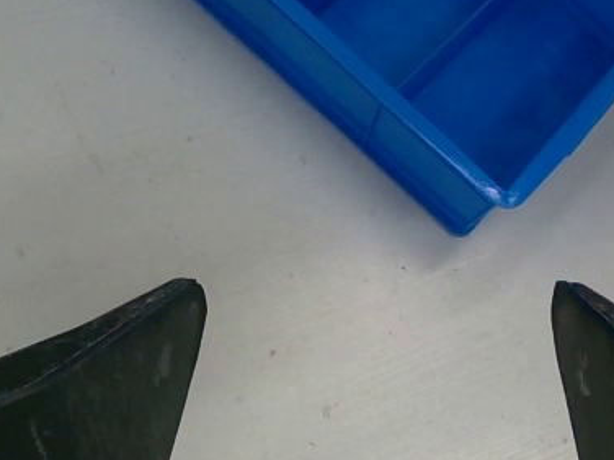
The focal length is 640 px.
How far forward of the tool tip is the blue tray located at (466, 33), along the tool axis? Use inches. 10.3
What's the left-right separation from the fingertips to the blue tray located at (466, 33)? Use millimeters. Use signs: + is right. 46
